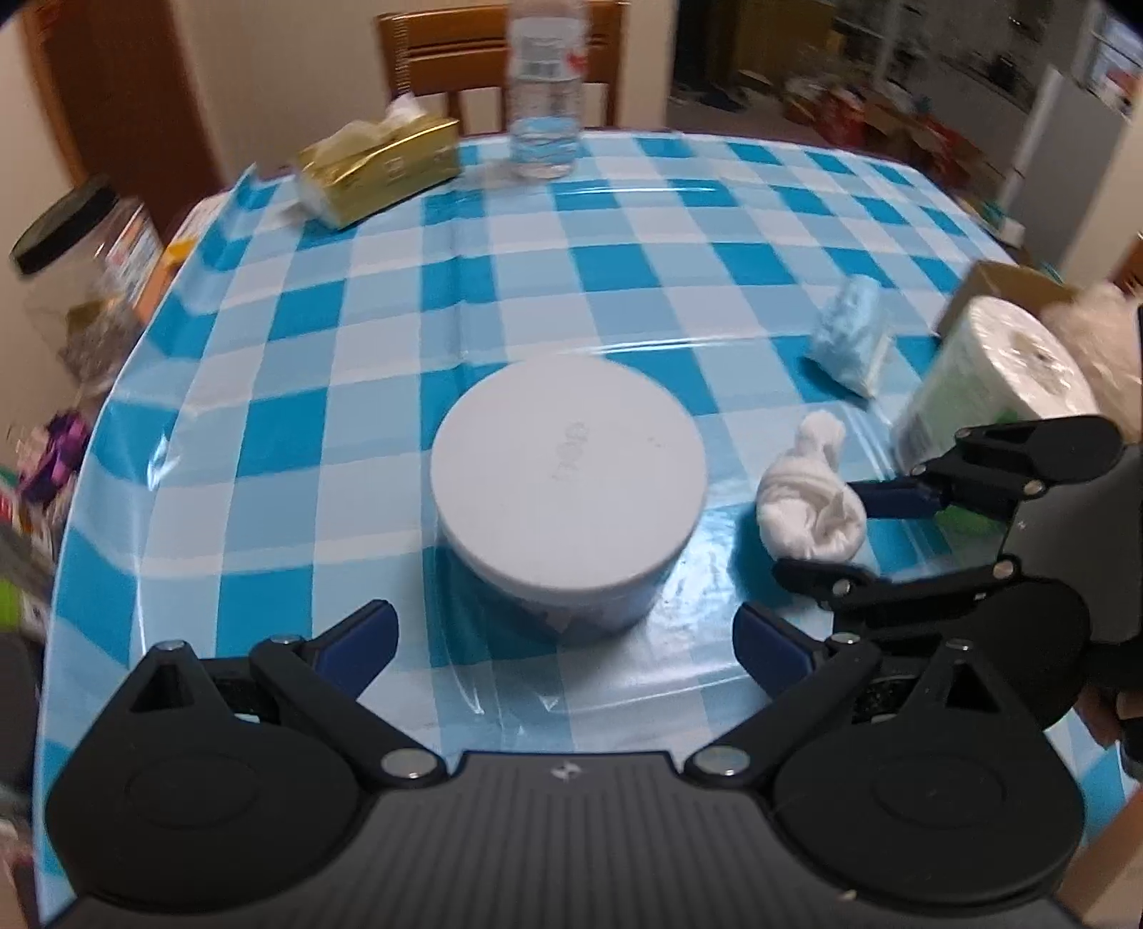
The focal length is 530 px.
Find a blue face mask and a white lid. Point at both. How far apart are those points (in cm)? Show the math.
Blue face mask: pixel (851, 340), depth: about 28.5 cm
White lid: pixel (569, 469), depth: about 18.4 cm
Difference across the image: about 19.2 cm
Depth difference = 28.5 - 18.4 = 10.1 cm
Total distance = sqrt(difference across the image^2 + depth difference^2) = sqrt(19.2^2 + 10.1^2) = 21.7 cm
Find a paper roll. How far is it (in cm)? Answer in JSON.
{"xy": [998, 369], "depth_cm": 18.5}
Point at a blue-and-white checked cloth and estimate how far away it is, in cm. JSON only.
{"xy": [251, 494], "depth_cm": 25.5}
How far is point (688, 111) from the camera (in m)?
2.520
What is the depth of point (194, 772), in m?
0.048
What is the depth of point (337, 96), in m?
1.460
